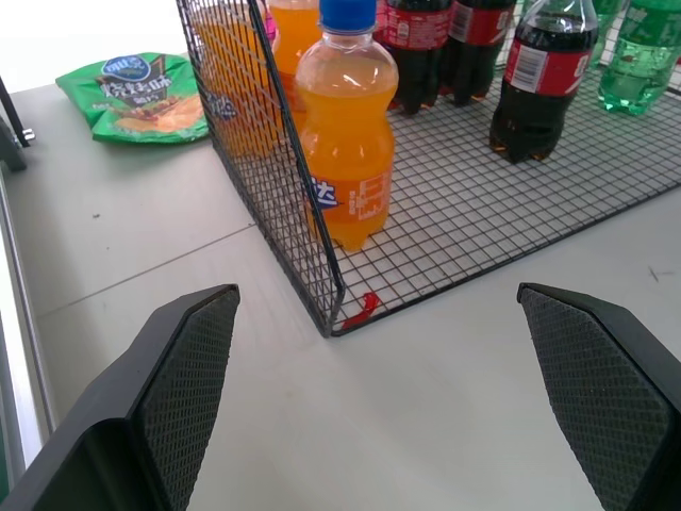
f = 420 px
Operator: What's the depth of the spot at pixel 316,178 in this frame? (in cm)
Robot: About 25.2 cm.
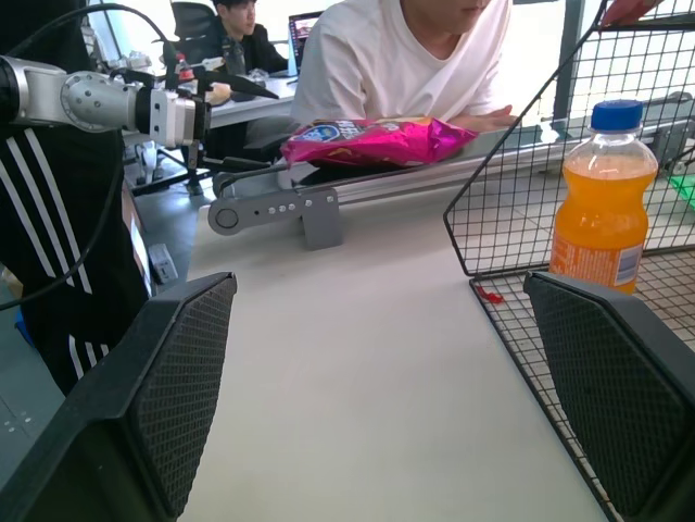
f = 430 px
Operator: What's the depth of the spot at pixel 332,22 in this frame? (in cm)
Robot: About 79.3 cm.
